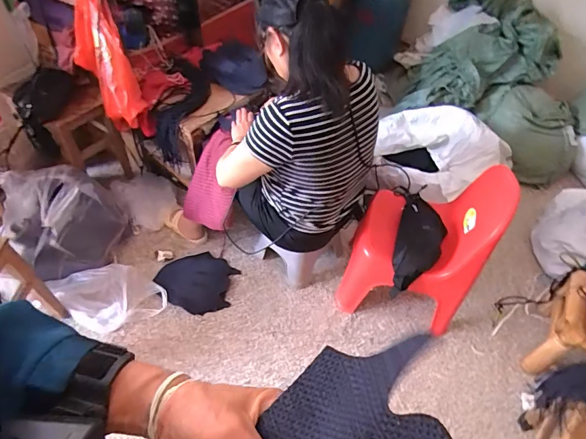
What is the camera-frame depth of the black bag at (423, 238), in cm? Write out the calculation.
Edge pixels: (418, 193), (396, 293)
Real size parallel to the image plane ≈ 32.3 cm
Size in the image = √((418 − 396)² + (293 − 193)²) = 102 px
Focal length ≈ 400 px
Distance from the camera = focal length × real size ÷ size in the image = 400 × 32.3 ÷ 102 = 126.7 cm
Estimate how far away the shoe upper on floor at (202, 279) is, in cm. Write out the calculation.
Edge pixels: (156, 274), (240, 274)
Real size parallel to the image plane ≈ 30.2 cm
Size in the image = 240 − 156 = 84 px
Distance from the camera = focal length × real size ÷ size in the image = 400 × 30.2 ÷ 84 = 143.8 cm
